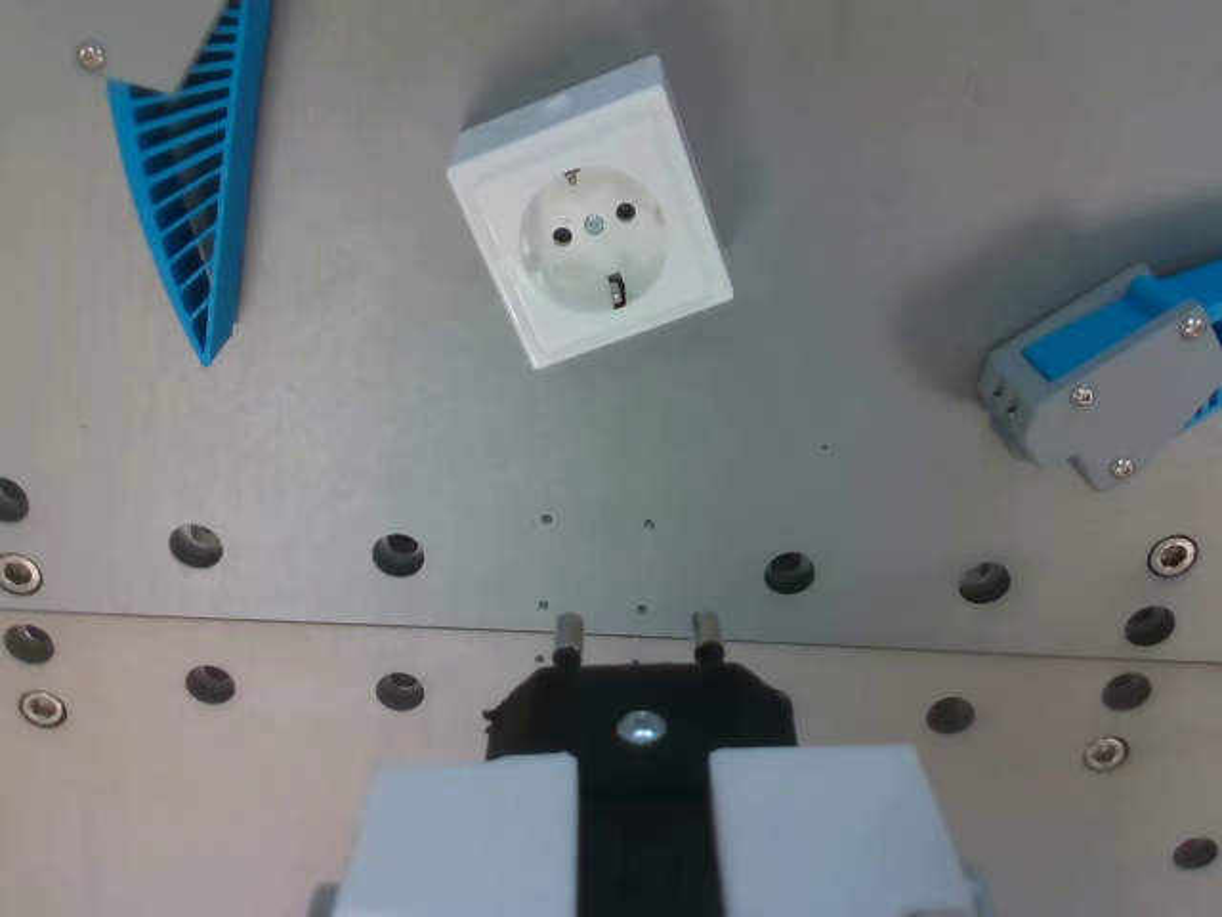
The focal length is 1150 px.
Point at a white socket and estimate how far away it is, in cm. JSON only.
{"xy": [579, 191], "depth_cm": 31.4}
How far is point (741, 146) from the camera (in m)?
0.35
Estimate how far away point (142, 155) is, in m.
0.31
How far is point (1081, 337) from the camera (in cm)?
35.8
